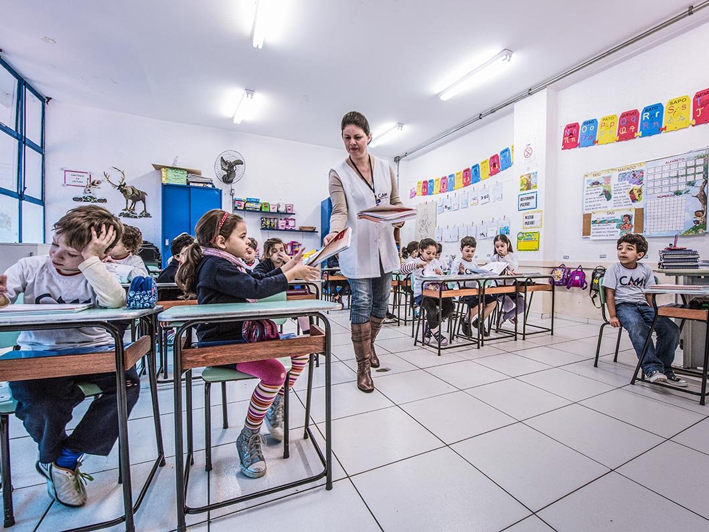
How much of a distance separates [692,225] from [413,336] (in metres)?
2.84

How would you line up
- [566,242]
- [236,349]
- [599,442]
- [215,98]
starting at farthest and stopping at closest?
[215,98] > [566,242] > [599,442] > [236,349]

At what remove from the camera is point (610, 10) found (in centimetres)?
298

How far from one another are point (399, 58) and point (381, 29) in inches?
21.8

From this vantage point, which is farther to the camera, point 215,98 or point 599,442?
point 215,98

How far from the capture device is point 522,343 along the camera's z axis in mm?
3037

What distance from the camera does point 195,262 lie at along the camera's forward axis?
1260 millimetres

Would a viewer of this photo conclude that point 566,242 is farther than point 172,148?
No

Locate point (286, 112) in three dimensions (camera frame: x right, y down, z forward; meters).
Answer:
(-1.08, -2.47, 5.42)

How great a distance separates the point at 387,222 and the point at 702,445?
1.70 meters

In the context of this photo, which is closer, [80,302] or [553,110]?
[80,302]

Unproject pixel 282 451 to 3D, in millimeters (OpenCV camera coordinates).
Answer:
(-288, 756, 1373)

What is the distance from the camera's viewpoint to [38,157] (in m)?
5.06

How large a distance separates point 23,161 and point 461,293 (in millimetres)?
5913

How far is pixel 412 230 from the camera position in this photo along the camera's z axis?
23.7 feet

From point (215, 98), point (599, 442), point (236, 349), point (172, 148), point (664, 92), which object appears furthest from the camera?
point (172, 148)

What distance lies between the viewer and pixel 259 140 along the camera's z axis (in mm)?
6530

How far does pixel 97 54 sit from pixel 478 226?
554 cm

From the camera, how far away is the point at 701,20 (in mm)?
2964

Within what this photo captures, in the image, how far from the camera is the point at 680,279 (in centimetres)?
323

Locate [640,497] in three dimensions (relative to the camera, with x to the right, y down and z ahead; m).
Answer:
(0.94, 0.76, 1.05)

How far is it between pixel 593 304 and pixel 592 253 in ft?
1.99

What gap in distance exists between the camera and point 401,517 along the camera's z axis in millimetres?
999
